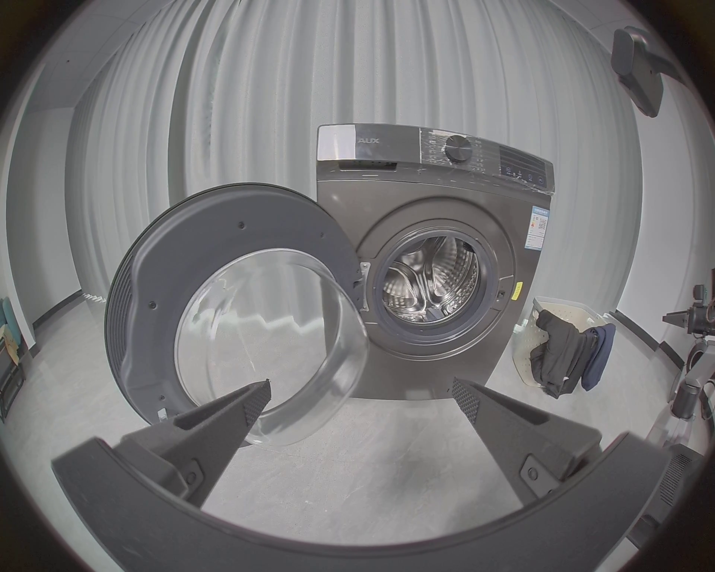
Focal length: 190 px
[request] Range to point (514, 336) (cm)?
[reply] 96.9 cm or so.
[request] Measure how far point (322, 220) and point (414, 117) are from each other. Give it in cm.
[reply] That's roughly 83.6 cm.
[request] Say whether point (414, 117) is located less than 30 cm from the camera that shot this.
[reply] No
[request] Is point (378, 111) located more distant from the camera compared to point (322, 220)?
[reply] Yes
[request] What depth does the camera see point (329, 391) at (cm)?
[reply] Approximately 34.1 cm.
[request] Depth to point (480, 130), please. Give it in cm.
[reply] 72.0 cm.
[request] how far point (279, 410) from point (514, 336)
Give it in cm.
[reply] I get 129.5 cm.
[request] please estimate depth for point (279, 410)
Give it in cm.
[reply] Roughly 31.7 cm.
